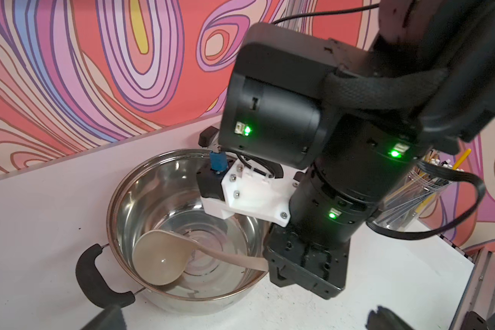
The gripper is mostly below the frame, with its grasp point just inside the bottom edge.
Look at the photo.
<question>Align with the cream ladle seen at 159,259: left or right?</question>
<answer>Left.</answer>
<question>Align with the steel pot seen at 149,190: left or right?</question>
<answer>Left.</answer>
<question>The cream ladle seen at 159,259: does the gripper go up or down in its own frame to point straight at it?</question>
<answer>Down.</answer>
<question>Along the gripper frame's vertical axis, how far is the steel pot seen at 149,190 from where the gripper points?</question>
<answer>12 cm down.</answer>
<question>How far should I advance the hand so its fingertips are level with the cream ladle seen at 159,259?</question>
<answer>About 22 cm.</answer>
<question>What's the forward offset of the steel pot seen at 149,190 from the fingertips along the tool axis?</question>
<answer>About 31 cm.</answer>
